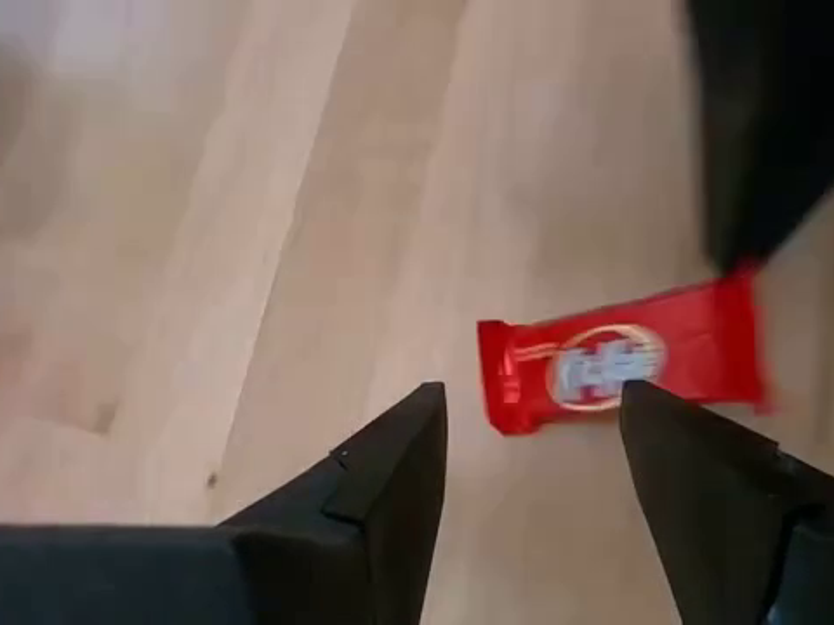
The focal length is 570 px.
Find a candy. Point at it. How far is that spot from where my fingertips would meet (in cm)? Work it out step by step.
Where the fingertips would meet: at (532, 416), depth ≈ 11.0 cm
Candy: at (675, 339), depth ≈ 15.1 cm
Forward = object depth - fingertip depth = 15.1 - 11.0 = 4.1 cm
Right of the fingertips ≈ 4.2 cm
Down from the fingertips ≈ -1.3 cm
Total distance = sqrt(forward^2 + right^2 + down^2) = sqrt(4.1^2 + 4.2^2 + (-1.3)^2) = 6.0 cm
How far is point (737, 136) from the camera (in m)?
0.121
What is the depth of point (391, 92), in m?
0.216
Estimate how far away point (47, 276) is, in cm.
21.9
